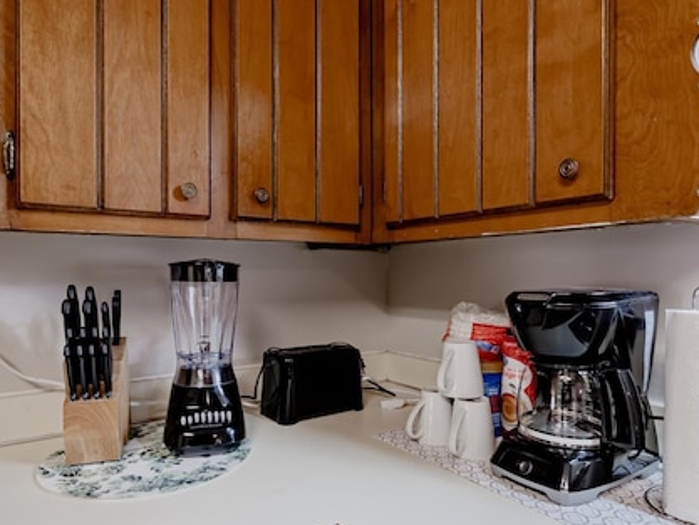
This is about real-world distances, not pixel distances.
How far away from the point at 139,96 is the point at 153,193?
0.18 metres

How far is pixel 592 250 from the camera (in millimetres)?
1117

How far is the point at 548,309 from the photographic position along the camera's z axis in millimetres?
822

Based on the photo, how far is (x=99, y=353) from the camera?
3.07ft

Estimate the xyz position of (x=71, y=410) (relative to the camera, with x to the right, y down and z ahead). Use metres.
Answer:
(-0.52, 0.28, 0.91)

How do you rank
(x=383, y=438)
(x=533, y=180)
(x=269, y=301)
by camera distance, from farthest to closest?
(x=269, y=301), (x=383, y=438), (x=533, y=180)

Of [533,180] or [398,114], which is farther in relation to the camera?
[398,114]

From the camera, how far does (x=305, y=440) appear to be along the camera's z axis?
110 cm

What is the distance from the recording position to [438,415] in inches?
41.1

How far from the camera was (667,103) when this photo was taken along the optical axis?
2.38 ft

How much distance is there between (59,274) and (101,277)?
0.29 ft

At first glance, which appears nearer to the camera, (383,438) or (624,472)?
(624,472)

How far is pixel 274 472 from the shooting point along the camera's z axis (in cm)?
91

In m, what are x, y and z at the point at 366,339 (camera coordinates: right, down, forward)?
(0.05, 0.26, 1.65)

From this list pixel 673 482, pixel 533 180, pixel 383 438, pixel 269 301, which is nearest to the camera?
pixel 673 482

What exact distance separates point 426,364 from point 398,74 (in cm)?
84

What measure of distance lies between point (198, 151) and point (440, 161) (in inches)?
19.8

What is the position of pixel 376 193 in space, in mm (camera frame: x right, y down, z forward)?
(65, -169, 1234)

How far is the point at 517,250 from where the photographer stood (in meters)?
1.28

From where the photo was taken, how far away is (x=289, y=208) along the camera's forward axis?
1119 mm

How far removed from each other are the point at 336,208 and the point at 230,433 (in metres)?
0.56

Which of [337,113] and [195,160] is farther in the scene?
[337,113]

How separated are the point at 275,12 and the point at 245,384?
95cm
